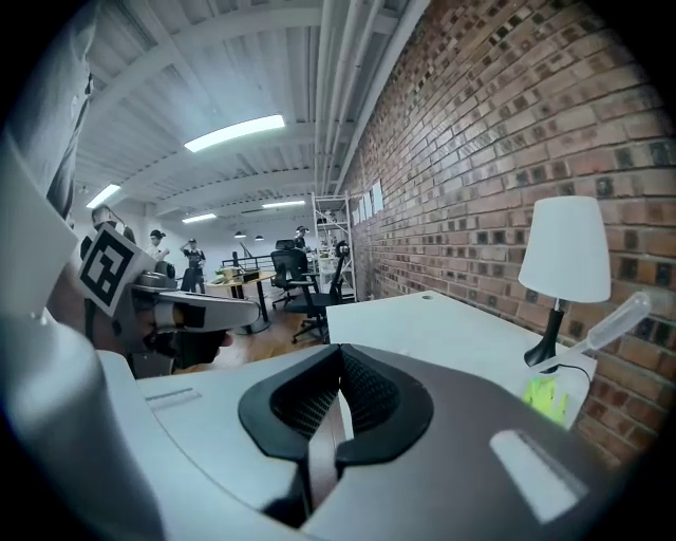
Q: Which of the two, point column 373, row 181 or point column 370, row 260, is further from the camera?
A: Point column 370, row 260.
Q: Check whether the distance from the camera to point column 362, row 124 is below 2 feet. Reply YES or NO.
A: NO
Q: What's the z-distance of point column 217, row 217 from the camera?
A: Looks like 13 feet.
